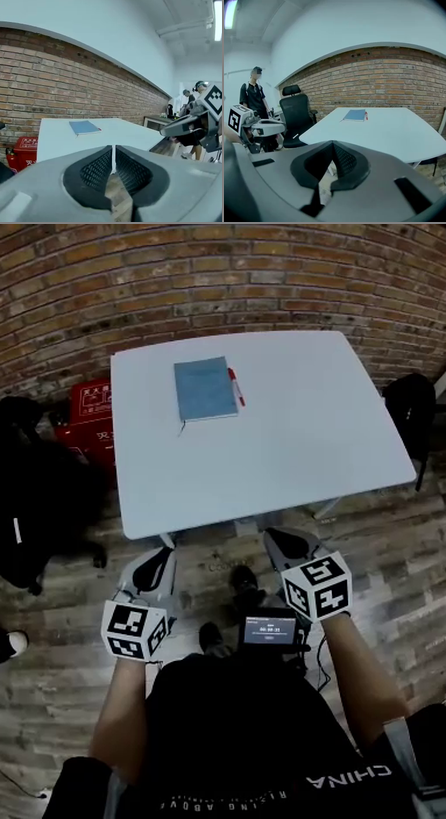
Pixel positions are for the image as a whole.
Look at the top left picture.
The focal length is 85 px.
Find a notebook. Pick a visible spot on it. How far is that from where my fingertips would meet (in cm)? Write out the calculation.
Where the fingertips would meet: at (121, 142), depth ≈ 11.0 cm
Notebook: at (86, 128), depth ≈ 51.4 cm
Ahead = object depth - fingertip depth = 51.4 - 11.0 = 40.4 cm
Right of the fingertips ≈ -19.7 cm
Down from the fingertips ≈ 10.4 cm
Distance = sqrt(ahead^2 + right^2 + down^2) = sqrt(40.4^2 + (-19.7)^2 + 10.4^2) = 46.1 cm
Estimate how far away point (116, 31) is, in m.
0.890
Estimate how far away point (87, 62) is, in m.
0.849
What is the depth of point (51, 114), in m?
0.668
